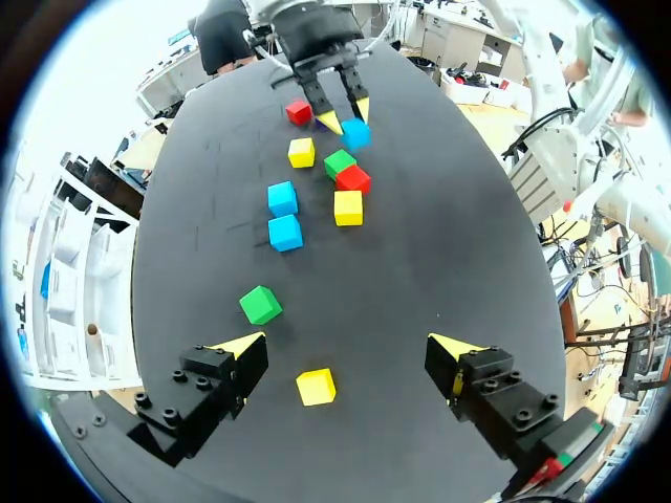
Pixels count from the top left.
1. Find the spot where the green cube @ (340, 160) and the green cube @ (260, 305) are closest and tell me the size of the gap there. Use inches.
6
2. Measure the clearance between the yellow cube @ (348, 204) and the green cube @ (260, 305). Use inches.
4
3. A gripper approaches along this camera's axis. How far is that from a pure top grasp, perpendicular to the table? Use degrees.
19
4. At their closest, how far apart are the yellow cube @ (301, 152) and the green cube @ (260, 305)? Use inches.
7
